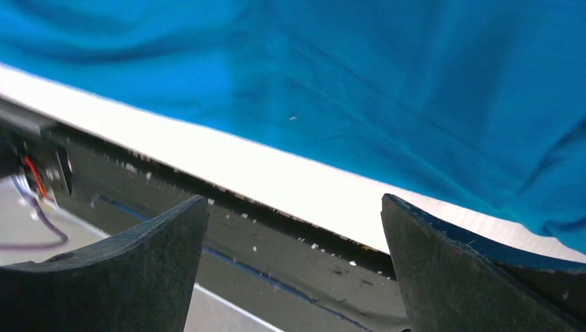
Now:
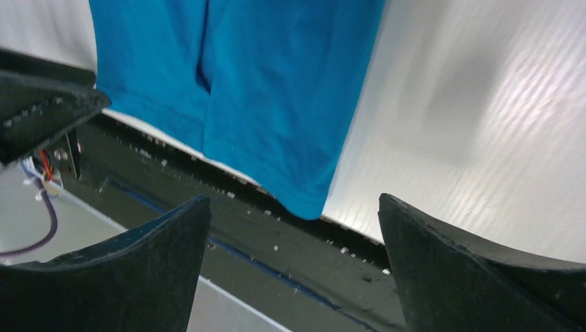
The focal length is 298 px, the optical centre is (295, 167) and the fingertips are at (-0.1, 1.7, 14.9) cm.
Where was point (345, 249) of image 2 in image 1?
[315, 245]
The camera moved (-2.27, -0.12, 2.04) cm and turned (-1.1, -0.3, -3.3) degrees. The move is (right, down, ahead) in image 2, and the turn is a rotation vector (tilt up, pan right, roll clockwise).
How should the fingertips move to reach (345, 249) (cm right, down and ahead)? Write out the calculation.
Match in image 1: (315, 245)
Lens distortion: small
Without the rotation = (315, 245) rotated by (1.1, 0.3, 3.3) degrees = (312, 240)
Shift in x = 312 - 345 = -33 px
Pixels from centre = 312 - 295 = 17 px
Depth = (focal length · move right - pixels from centre · move ahead) / shift = (298 · (-2.27) - 17 · 2.04) / (-33) = (-676.46 - 34.68) / (-33) = -711.14 / (-33) = 21.5 cm
Right of the camera = (x - centre x) · depth / focal length = (345 - 295) · 21.5 / 298 = 3.6 cm
Down from the camera = (y - centre y) · depth / focal length = (249 - 167) · 21.5 / 298 = 5.9 cm
Offset = (right, down, depth) - fingertips = (3.6, 5.9, 21.5) - (-0.1, 1.7, 14.9) = (3.7, 4.2, 6.6) cm
Between the fingers? no
